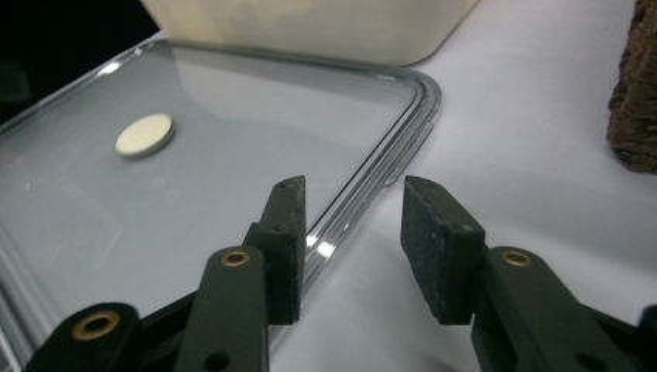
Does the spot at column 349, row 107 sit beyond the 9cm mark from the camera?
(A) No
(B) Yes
B
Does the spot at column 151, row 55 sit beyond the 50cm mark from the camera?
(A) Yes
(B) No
B
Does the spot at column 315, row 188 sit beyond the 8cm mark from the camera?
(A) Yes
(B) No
A
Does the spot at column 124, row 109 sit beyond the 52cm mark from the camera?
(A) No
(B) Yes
A
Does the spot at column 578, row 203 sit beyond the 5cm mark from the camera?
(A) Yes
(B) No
A
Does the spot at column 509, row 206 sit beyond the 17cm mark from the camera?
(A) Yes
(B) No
B
